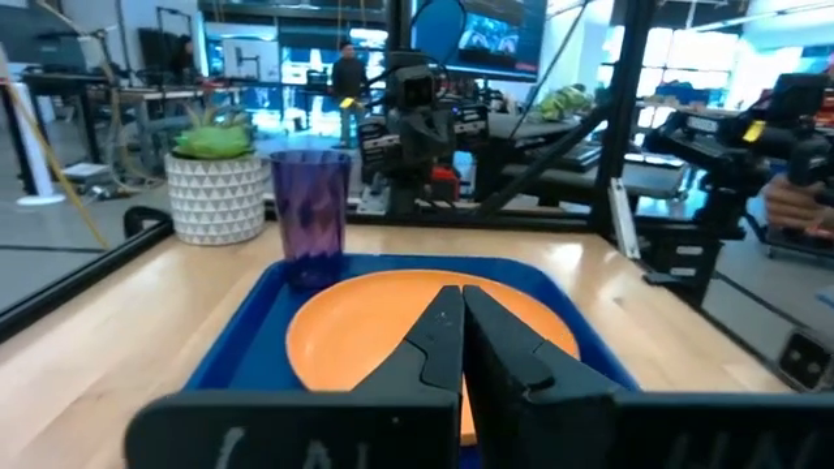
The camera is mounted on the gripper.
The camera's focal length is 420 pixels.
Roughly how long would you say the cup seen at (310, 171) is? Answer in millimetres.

163 mm.

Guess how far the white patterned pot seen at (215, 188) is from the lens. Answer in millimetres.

604 mm.

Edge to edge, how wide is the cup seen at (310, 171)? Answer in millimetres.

73 mm.

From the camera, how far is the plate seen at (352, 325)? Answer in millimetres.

433 mm.

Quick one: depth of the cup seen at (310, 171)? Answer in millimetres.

453 mm.

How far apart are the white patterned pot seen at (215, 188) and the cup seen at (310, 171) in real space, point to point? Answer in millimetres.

232 mm.

